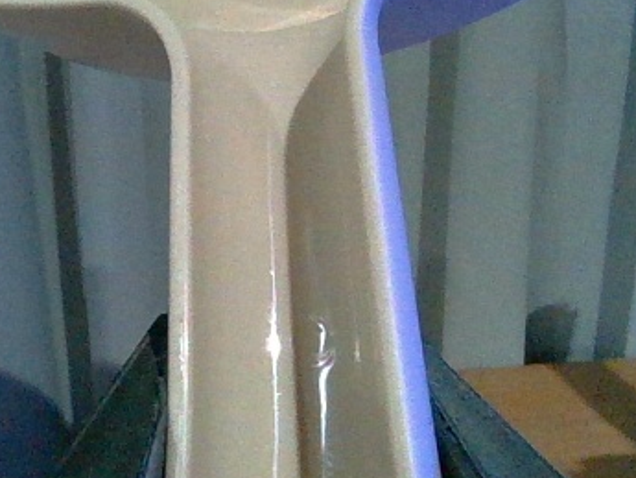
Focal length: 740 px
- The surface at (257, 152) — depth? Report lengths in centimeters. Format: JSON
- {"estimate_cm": 10.4}
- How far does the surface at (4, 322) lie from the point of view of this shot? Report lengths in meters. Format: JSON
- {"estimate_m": 0.619}
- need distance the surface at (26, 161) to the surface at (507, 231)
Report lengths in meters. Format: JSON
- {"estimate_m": 0.426}
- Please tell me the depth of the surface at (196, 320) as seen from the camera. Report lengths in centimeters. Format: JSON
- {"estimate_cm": 8.4}
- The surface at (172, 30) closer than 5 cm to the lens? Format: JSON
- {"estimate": false}
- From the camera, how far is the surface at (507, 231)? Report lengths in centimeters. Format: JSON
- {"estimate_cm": 68.5}
